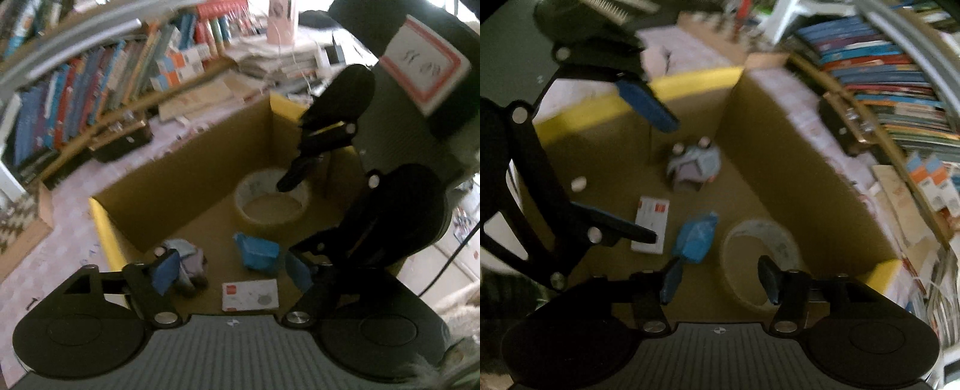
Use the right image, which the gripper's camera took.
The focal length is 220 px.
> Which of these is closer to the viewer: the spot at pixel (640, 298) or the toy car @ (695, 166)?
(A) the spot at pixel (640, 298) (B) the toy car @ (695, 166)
(A)
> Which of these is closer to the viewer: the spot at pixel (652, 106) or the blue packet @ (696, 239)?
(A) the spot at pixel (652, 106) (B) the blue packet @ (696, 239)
(A)
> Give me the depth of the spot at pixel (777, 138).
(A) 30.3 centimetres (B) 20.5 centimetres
(B)
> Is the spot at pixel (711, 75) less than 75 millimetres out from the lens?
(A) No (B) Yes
(A)
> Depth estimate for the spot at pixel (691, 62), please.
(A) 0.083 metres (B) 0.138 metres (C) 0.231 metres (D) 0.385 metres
(D)
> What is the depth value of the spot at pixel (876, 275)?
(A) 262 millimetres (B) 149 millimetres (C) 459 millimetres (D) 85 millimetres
(B)
